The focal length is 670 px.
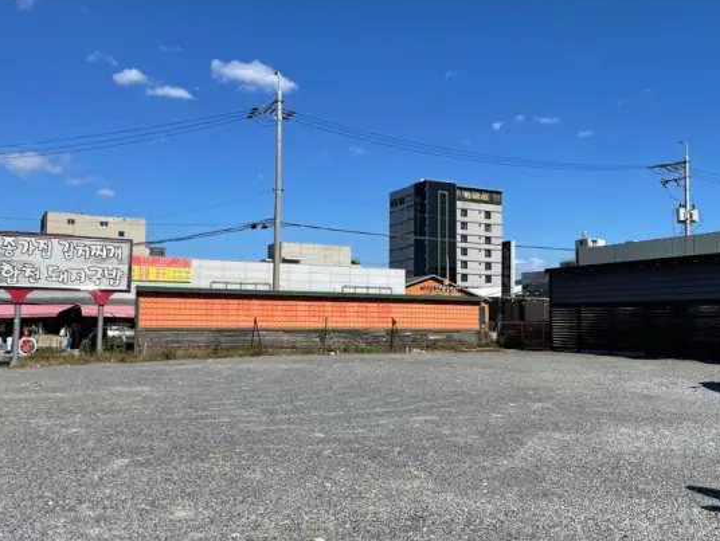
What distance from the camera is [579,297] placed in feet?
98.6

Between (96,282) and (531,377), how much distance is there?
16.5 metres

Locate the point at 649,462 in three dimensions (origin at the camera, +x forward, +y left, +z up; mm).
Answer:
(7408, -3150, -2095)

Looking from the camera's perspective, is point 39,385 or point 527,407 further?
point 39,385

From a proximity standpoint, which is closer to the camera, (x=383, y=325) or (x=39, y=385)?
(x=39, y=385)

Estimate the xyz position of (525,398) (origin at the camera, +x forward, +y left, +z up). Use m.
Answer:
(12.75, -3.12, -2.41)

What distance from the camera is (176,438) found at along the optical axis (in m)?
8.46

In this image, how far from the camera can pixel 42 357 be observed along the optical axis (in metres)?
23.3

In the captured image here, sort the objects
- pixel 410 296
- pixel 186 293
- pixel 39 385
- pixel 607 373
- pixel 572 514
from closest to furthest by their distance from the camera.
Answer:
pixel 572 514, pixel 39 385, pixel 607 373, pixel 186 293, pixel 410 296

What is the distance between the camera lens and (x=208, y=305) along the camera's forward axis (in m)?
27.0

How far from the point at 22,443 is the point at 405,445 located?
184 inches

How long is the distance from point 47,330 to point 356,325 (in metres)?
23.7

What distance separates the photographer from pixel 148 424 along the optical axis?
9.47 m

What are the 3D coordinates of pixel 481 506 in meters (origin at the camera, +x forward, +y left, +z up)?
(5.66, -1.02, -1.99)

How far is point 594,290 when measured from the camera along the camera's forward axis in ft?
96.4

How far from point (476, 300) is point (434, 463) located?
2597 centimetres

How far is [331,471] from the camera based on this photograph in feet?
22.3

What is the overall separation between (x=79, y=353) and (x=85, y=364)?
225 centimetres

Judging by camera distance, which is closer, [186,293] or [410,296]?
[186,293]

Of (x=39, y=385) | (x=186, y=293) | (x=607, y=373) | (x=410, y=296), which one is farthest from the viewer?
(x=410, y=296)

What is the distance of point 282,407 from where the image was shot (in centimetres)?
1128

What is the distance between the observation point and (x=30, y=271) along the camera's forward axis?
937 inches

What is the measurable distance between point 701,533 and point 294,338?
24070mm
